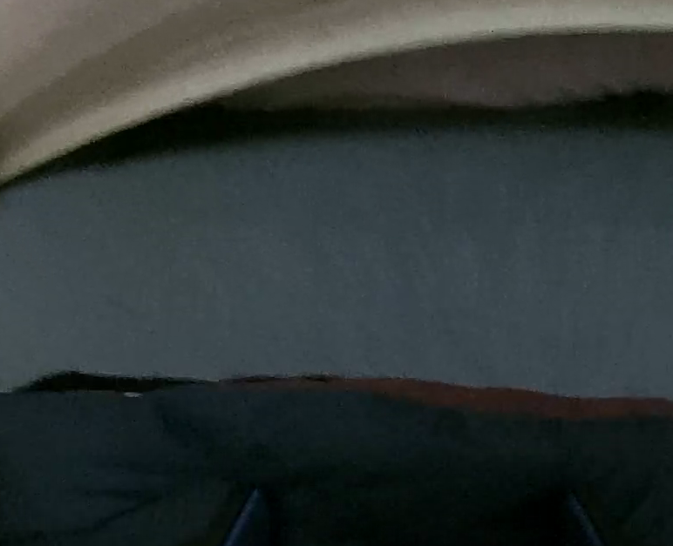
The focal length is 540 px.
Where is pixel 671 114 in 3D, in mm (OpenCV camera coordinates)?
(242, -128, 334)

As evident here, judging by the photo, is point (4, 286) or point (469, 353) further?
point (4, 286)

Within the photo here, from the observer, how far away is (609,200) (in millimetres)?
261

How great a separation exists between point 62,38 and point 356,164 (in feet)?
0.773

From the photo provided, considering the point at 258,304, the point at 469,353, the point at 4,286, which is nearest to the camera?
the point at 469,353

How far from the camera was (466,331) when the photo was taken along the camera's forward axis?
20.8cm

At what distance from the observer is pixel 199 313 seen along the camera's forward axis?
0.806 feet

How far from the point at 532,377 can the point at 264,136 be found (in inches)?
10.56

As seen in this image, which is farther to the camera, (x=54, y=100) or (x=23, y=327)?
(x=54, y=100)

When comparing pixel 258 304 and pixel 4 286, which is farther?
pixel 4 286

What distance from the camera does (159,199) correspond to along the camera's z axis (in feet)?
1.107

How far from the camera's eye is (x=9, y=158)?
0.405 metres

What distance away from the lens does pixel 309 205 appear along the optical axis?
29.8 centimetres

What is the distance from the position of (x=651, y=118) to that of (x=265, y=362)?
12.47 inches

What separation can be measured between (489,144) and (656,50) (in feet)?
0.406

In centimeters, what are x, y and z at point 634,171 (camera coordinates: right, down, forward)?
(17.2, -6.5, 28.0)

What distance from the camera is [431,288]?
231 mm

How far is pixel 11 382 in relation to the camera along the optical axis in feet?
0.771

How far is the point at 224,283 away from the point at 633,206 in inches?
8.42

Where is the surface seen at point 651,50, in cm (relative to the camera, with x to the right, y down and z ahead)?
(18.1, -14.1, 26.4)

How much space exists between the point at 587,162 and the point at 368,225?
0.140 m

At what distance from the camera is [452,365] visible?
19.6 centimetres

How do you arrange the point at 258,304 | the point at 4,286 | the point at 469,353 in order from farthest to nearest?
the point at 4,286 > the point at 258,304 > the point at 469,353
